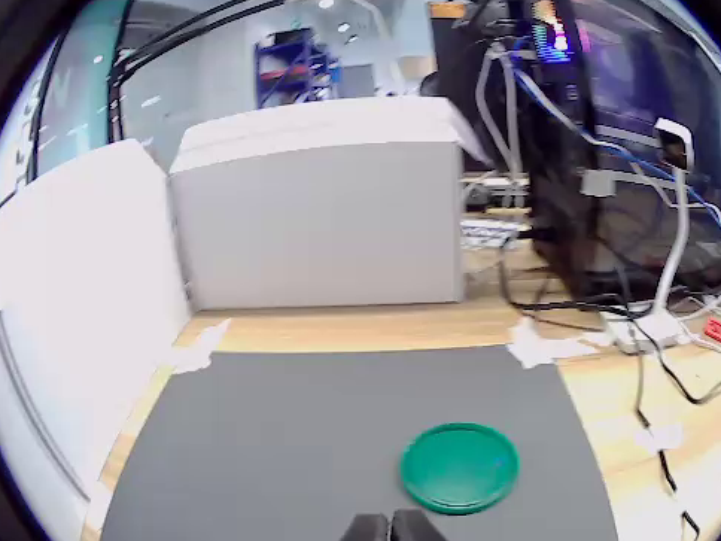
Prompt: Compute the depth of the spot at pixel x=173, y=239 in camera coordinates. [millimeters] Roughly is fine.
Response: 478

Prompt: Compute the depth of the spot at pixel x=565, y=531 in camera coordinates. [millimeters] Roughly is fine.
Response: 185

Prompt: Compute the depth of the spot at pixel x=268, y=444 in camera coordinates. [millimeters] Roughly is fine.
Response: 304

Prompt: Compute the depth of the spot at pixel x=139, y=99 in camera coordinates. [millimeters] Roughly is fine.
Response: 3221

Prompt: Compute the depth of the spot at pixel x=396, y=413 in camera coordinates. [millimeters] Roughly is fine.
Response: 328

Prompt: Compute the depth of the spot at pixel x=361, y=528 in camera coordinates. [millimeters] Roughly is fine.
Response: 65

